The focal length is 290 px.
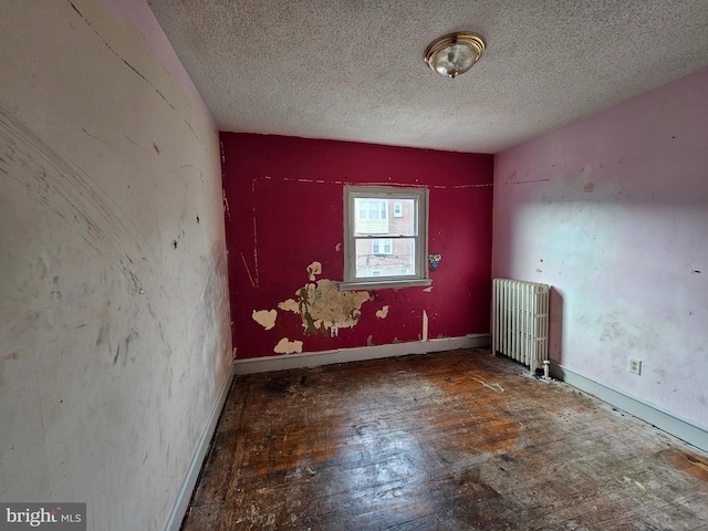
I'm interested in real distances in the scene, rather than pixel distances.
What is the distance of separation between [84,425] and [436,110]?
8.51 feet

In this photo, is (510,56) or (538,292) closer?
(510,56)

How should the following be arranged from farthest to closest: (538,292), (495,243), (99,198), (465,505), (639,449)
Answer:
1. (495,243)
2. (538,292)
3. (639,449)
4. (465,505)
5. (99,198)

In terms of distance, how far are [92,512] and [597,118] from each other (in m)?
3.58

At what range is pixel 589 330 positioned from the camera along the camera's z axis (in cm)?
244

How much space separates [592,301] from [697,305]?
2.11ft

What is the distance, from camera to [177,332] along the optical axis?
1.46 meters

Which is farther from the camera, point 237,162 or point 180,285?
point 237,162

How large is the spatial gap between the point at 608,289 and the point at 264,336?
305 cm

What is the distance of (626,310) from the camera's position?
7.11 ft

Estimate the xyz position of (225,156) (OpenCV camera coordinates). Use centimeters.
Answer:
(-120, -102, 267)

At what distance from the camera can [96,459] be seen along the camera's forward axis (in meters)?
0.82

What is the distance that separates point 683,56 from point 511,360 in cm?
268

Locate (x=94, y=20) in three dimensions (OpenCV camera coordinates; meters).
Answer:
(-0.79, -0.74, 0.87)

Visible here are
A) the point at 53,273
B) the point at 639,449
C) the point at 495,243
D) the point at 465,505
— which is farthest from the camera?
the point at 495,243

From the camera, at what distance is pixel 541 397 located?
2.38 m

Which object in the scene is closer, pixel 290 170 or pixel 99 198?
pixel 99 198

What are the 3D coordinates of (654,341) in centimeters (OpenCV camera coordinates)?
(210, 53, 200)

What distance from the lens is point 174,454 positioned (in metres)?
1.36

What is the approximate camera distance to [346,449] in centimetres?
184

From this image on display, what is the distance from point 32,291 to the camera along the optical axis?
0.64 meters

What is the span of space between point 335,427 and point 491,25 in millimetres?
2522

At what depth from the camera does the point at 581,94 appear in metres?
2.01
